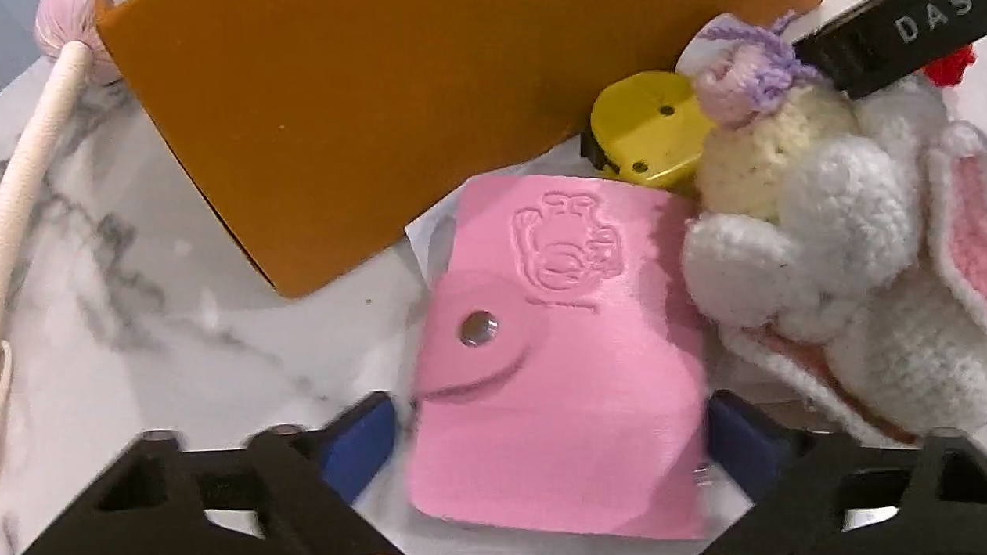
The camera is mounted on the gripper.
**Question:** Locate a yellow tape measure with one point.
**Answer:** (644, 127)

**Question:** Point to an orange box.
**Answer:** (474, 11)

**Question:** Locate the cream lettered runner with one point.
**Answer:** Not visible.

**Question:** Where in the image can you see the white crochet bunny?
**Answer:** (851, 246)

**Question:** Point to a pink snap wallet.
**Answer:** (553, 348)

